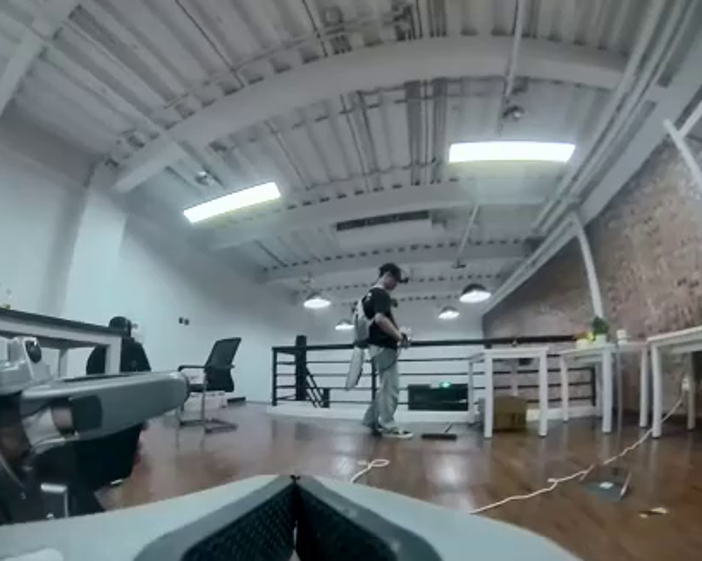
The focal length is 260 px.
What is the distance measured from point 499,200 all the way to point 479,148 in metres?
1.39

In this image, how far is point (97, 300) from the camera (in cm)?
193.5

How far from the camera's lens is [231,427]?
82.25 inches

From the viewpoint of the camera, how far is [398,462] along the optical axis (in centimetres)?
136.7

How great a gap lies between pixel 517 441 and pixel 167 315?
426.8 centimetres

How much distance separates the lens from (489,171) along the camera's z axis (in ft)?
11.02

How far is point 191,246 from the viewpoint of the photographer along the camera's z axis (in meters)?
3.75

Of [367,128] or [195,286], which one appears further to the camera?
[195,286]

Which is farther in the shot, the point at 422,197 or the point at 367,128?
the point at 422,197

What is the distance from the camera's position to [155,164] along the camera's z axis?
220.3 cm

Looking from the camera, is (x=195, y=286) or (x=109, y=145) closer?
(x=109, y=145)

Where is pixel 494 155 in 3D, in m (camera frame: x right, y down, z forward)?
(1.319, -1.169, 2.305)

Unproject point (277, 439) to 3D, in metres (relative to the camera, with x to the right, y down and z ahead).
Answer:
(-0.570, 1.294, 1.792)

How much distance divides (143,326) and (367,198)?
3461 mm

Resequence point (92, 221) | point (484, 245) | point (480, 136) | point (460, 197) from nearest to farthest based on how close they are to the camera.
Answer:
1. point (92, 221)
2. point (480, 136)
3. point (460, 197)
4. point (484, 245)

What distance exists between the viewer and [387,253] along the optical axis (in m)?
5.38

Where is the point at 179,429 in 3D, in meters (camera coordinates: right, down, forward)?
(-1.554, 1.321, 1.771)

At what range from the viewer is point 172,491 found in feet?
2.33

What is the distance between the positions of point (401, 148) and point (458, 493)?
3.22 metres

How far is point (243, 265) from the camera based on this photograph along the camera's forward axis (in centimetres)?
499.4

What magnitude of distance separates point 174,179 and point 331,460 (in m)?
3.61

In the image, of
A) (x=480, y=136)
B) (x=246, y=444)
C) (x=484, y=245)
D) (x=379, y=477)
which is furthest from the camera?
(x=484, y=245)

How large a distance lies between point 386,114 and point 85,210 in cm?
326.0
